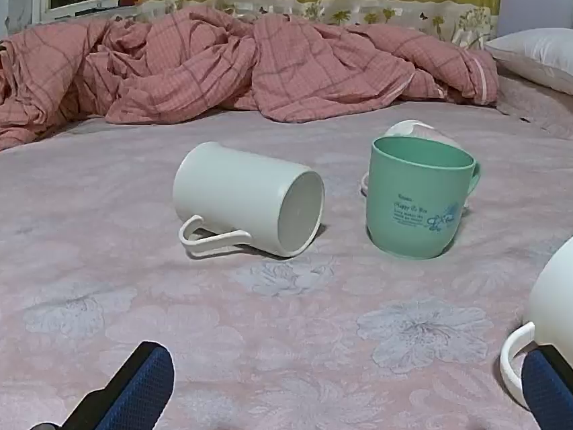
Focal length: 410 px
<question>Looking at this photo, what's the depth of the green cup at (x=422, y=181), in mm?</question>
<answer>316</answer>
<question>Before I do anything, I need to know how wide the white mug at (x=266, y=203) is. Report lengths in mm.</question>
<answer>75</answer>
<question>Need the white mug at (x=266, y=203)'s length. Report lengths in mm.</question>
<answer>132</answer>
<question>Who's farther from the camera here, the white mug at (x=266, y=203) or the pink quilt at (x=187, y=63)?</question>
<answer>pink quilt</answer>
